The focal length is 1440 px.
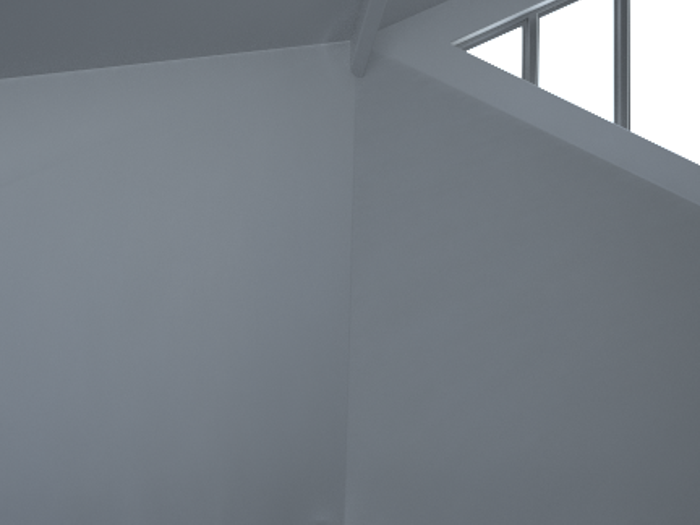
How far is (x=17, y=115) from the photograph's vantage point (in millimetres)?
12732

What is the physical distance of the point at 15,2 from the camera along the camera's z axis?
12108 millimetres

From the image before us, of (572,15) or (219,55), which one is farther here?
(572,15)

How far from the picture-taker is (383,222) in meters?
17.1

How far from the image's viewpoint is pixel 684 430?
17752 millimetres

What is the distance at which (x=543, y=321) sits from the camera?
17452 mm

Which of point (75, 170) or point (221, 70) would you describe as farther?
point (221, 70)

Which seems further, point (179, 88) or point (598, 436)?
point (598, 436)

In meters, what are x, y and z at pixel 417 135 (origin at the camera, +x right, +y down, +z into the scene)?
(0.81, -1.54, 17.32)

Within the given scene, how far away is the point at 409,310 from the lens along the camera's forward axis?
671 inches

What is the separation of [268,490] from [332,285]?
8.40 feet

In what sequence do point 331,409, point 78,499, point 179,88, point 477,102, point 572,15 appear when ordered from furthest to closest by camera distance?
point 572,15
point 477,102
point 331,409
point 179,88
point 78,499

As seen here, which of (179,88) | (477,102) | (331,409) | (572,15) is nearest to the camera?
(179,88)

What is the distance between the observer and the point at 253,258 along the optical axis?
15341 millimetres

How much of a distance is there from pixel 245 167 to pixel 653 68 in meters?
6.47

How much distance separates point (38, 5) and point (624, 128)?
8.38 metres

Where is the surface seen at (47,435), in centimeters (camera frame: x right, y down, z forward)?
(-265, 151, 1271)

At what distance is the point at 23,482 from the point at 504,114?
7.93 meters

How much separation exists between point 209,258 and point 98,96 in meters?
2.13

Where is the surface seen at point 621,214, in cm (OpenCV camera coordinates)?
(339, -60, 1787)

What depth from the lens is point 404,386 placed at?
16.9 metres

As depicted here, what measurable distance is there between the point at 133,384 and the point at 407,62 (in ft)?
19.2

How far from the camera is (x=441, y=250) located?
1723 centimetres
